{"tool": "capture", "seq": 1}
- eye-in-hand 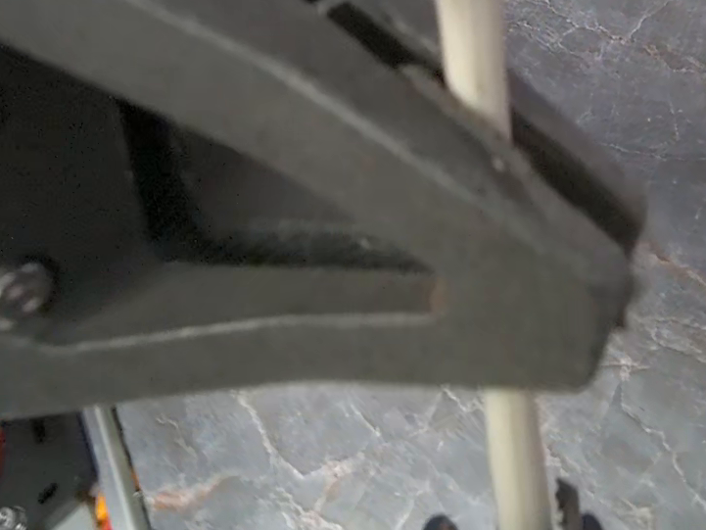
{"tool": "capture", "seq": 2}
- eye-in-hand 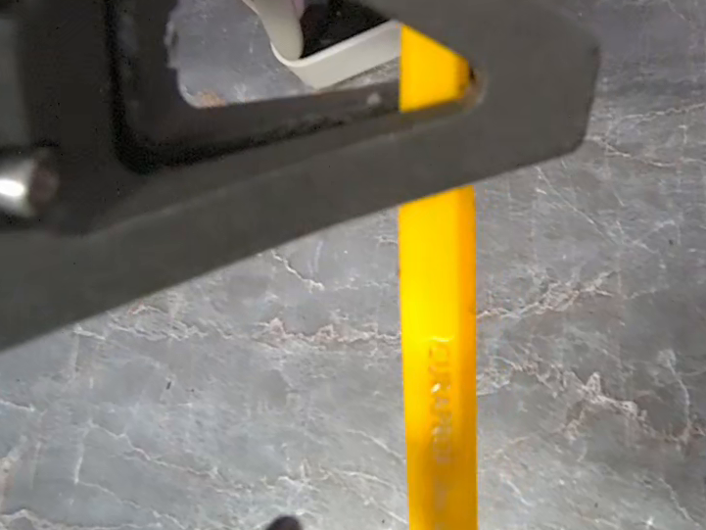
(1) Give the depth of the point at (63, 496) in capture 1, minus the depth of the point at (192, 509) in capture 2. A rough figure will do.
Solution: 10cm.
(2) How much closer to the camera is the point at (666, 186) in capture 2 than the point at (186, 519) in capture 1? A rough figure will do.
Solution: 13cm.
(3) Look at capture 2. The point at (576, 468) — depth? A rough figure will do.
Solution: 21cm.
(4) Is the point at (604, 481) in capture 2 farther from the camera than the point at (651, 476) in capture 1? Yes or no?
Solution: No.
